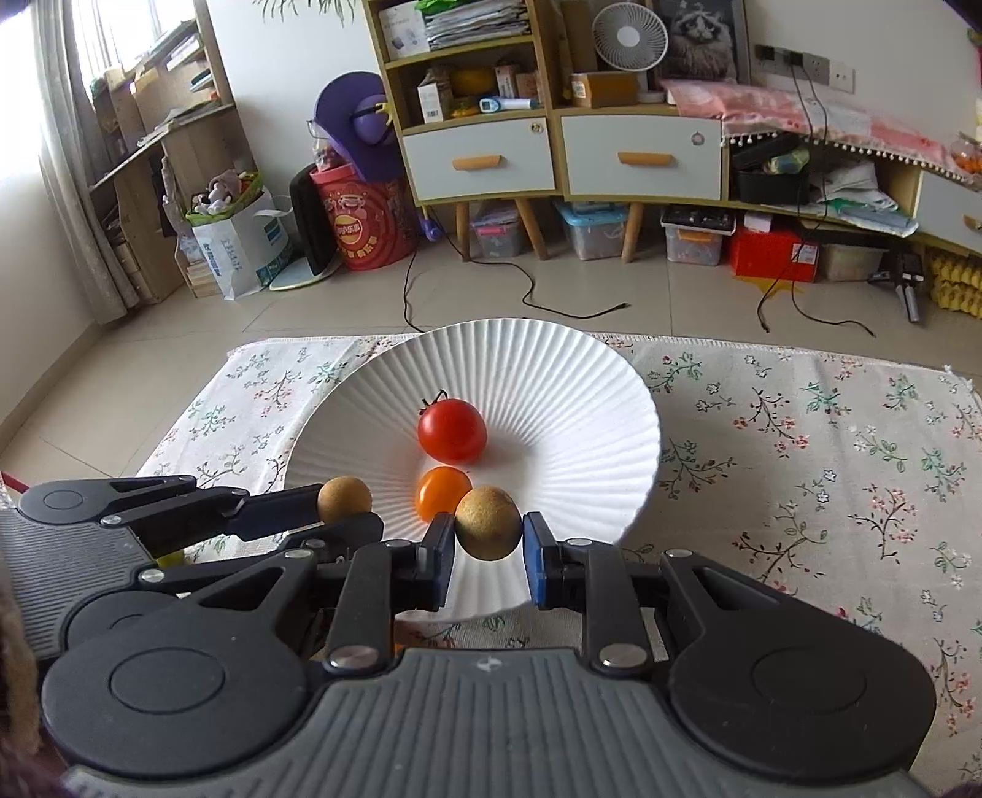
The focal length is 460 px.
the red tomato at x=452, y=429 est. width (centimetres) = 4.4
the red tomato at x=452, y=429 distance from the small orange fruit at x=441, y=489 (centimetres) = 4.1
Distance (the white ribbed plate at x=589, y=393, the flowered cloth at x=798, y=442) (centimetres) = 14.6
